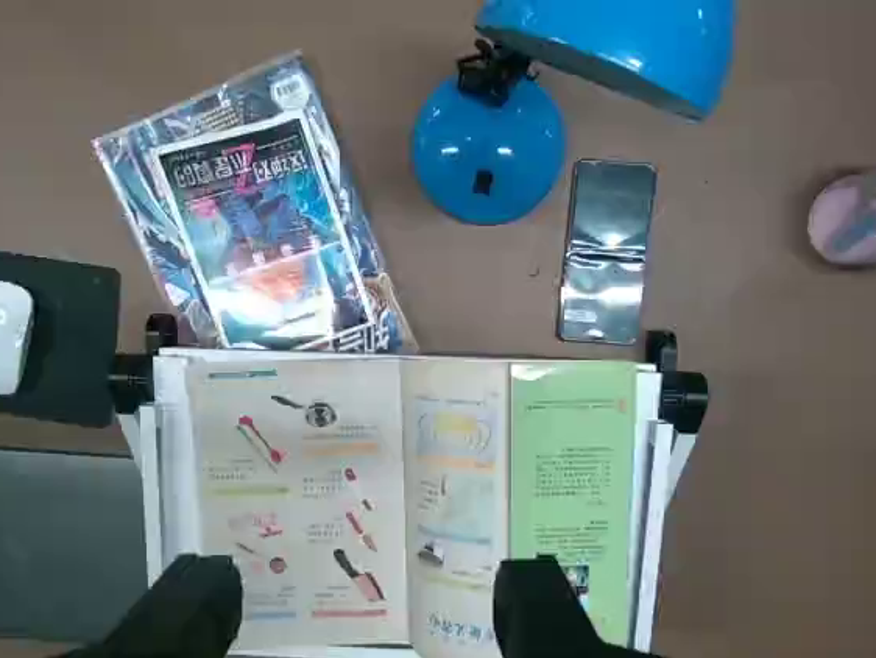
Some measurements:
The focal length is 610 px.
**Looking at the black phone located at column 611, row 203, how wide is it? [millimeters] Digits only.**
76

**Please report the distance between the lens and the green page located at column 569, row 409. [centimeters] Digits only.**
42.1

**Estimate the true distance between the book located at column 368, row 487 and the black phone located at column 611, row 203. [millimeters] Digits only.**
342

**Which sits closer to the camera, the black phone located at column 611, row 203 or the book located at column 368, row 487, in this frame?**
book

